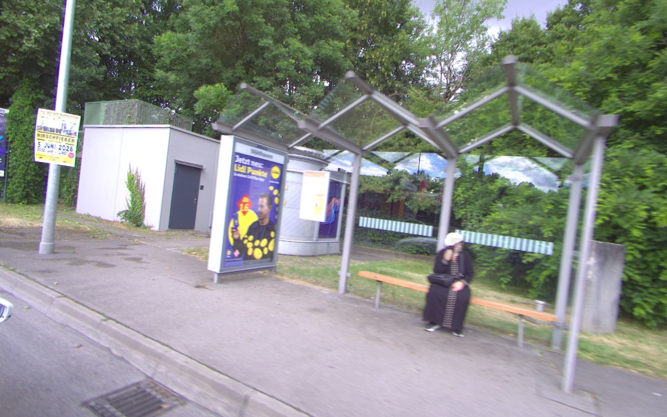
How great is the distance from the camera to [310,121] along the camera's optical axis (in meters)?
4.21

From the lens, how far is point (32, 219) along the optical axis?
977cm

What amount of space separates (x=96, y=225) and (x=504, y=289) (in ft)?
40.5

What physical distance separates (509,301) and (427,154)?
788 centimetres

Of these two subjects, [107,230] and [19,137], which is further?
[19,137]

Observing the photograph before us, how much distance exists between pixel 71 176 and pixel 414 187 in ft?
49.6

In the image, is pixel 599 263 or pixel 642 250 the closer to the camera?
pixel 599 263

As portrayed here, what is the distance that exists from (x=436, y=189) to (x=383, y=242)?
12.6ft

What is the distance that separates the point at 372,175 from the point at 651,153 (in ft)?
28.2

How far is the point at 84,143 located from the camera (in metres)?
13.7

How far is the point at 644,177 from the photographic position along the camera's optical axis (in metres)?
6.48

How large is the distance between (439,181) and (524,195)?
15.8ft

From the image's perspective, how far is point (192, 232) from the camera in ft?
40.6

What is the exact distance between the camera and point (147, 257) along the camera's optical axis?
6675 mm

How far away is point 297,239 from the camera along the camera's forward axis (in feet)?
30.8

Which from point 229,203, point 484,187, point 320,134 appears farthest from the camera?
point 484,187

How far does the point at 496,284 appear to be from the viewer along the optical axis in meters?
8.78

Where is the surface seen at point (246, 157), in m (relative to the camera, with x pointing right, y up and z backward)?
(-1.40, 0.92, -5.41)

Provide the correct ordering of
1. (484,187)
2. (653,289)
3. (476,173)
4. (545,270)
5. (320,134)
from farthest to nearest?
(476,173) > (484,187) > (545,270) > (653,289) > (320,134)

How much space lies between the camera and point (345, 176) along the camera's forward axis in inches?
432

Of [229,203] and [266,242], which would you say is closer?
[229,203]

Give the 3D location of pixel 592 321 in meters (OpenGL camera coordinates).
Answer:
(4.08, -1.58, -5.44)

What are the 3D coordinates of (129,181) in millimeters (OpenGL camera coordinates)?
(-7277, 1230, -12130)
